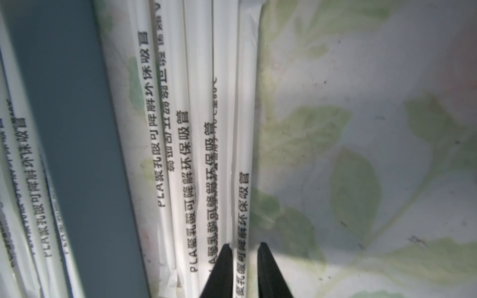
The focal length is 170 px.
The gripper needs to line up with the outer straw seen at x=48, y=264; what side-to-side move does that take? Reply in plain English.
The TCP must translate sideways to align with the outer straw seen at x=48, y=264, by 5.3 in to the left.

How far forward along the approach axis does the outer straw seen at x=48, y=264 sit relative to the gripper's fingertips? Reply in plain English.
Looking down the gripper's axis, the fingertips are behind the outer straw seen at x=48, y=264 by 0.3 in.

